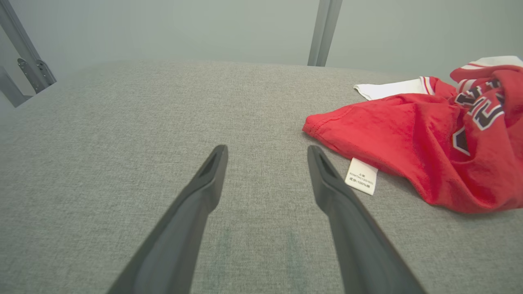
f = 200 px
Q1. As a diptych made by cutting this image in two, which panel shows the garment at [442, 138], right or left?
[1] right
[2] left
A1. [1]

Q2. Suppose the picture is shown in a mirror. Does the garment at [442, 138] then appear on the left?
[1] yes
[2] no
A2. [1]

